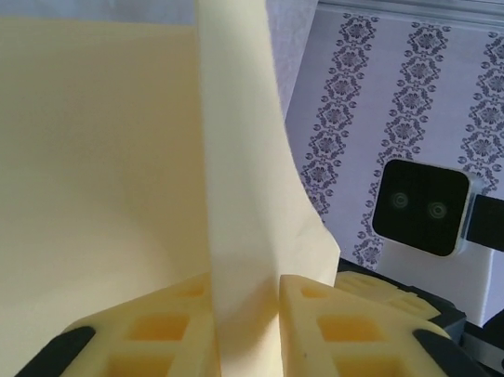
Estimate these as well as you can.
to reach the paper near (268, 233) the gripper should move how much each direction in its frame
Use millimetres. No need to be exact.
3 mm right, then 19 mm up, then 0 mm back.
